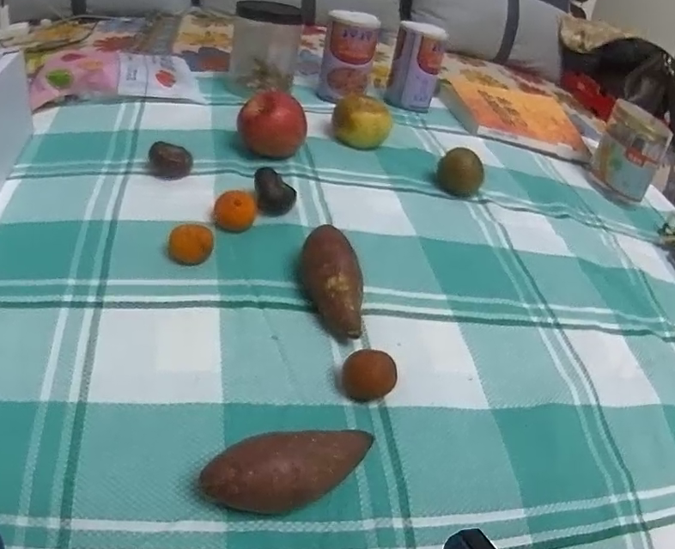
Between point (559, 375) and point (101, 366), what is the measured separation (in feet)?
1.035

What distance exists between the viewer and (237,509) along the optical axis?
23.4cm

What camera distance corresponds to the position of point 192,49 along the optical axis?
101.5cm

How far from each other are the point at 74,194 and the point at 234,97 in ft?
0.917

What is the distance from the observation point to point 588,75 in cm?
143.0

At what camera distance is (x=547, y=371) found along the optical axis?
36.5cm

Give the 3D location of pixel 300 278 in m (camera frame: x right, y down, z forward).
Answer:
(-0.026, 0.003, 0.378)

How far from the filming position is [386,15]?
1406 millimetres

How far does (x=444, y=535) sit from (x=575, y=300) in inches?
10.99

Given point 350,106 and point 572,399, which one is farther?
point 350,106

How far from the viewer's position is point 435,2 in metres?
1.396

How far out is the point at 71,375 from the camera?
272mm

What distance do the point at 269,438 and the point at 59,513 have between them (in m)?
0.110

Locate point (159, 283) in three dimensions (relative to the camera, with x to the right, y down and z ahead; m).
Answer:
(-0.120, 0.004, 0.345)

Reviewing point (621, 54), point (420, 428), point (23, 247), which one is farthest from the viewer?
point (621, 54)

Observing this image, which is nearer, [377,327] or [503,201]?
[377,327]

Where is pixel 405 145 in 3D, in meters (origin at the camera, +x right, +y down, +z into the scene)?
(0.083, -0.151, 0.606)

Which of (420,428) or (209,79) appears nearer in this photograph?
(420,428)

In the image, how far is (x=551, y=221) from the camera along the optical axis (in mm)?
551

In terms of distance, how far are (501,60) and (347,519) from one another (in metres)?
1.556

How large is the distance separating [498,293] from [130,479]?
314 mm

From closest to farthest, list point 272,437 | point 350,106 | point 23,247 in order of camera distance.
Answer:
point 272,437
point 23,247
point 350,106

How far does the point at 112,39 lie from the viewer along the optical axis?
1028 mm
